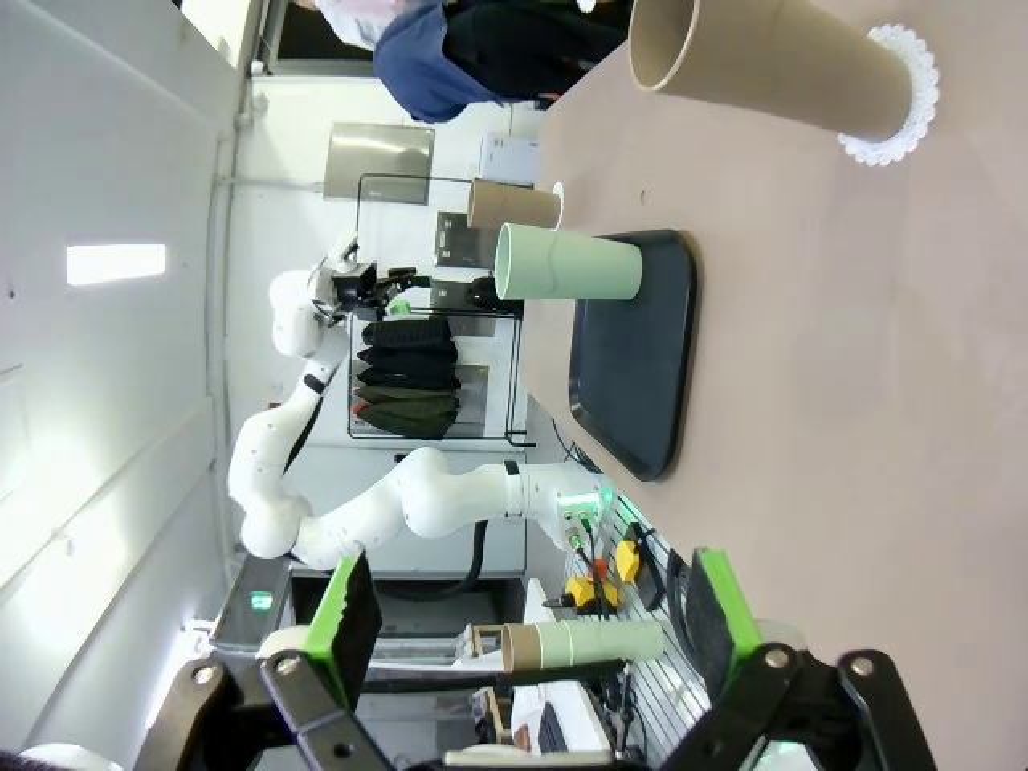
The estimate for the length of the mint cup located at (540,264) is seventeen centimetres.
Measured across, the mint cup located at (540,264) comes to seven centimetres.
